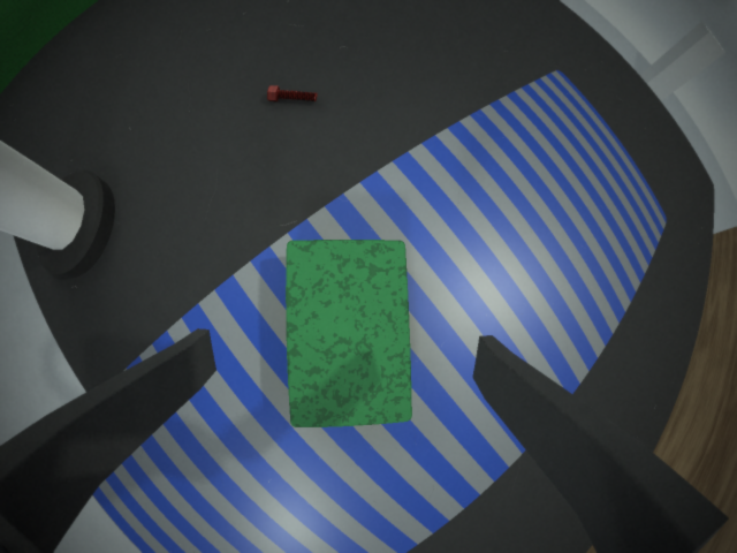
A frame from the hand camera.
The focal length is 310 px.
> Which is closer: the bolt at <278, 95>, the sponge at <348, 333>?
sponge
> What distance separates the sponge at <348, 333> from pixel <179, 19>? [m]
0.402
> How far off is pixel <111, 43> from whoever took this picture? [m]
0.214
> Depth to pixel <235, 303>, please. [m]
0.193
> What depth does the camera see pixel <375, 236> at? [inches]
8.4
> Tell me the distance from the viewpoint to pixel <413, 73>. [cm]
24.6
